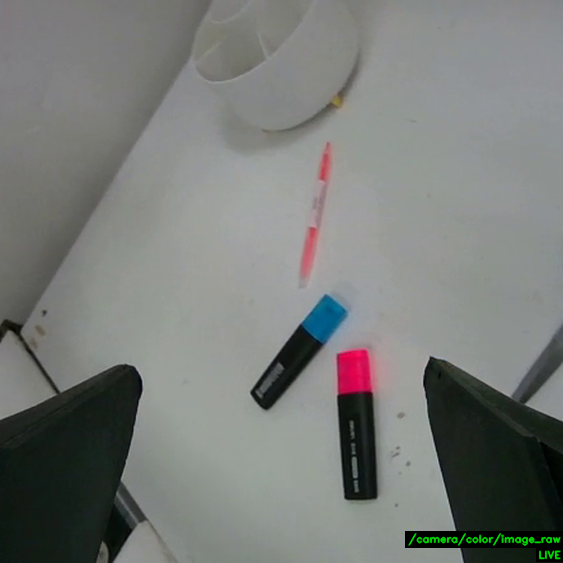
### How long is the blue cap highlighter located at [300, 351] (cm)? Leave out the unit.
10.6

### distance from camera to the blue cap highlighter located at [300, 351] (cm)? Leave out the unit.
39.8

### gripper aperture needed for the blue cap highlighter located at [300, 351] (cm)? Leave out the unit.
2.5

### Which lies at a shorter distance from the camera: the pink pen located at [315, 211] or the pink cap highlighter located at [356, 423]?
pink cap highlighter

